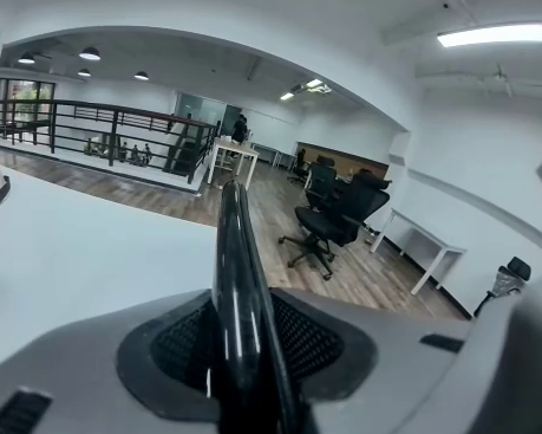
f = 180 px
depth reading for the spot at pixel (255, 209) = 2.68 m
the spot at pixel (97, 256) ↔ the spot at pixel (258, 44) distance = 2.80 m
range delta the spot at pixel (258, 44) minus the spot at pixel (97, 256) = 1.51 m
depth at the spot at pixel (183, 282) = 0.28 m
